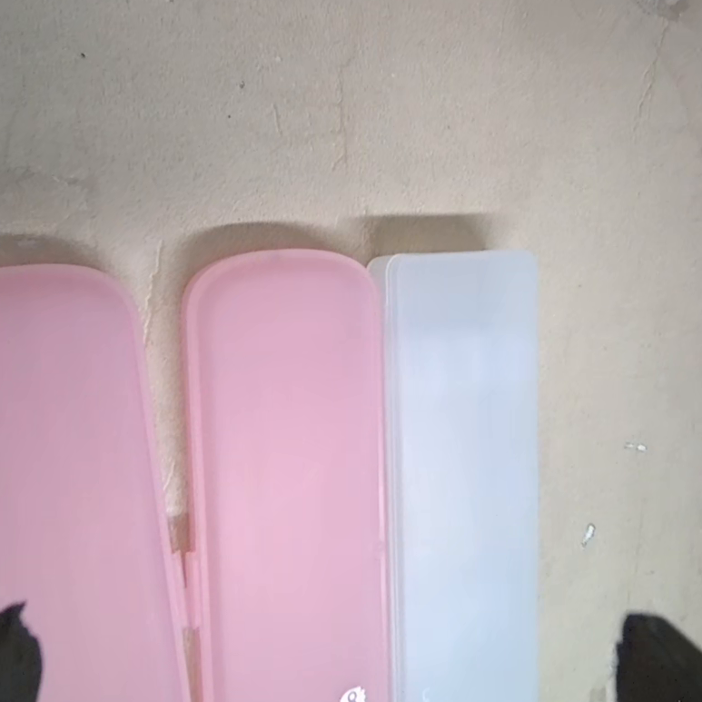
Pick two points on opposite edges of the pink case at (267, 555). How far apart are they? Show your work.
Actual size ≈ 7.9 cm
Opposite edges: (186, 557), (387, 553)
Apparent size = √((387 − 186)² + (557 − 553)²) = 201 px
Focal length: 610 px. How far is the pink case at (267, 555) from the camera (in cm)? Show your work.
Depth = focal length × actual size / apparent size = 610 × 7.9 / 201 = 24.0 cm
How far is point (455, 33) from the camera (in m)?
0.260
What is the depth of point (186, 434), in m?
0.224
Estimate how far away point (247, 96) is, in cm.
22.5
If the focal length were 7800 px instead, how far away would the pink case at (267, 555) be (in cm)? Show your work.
Depth = focal length × actual size / apparent size = 7800 × 7.9 / 201 = 306.6 cm
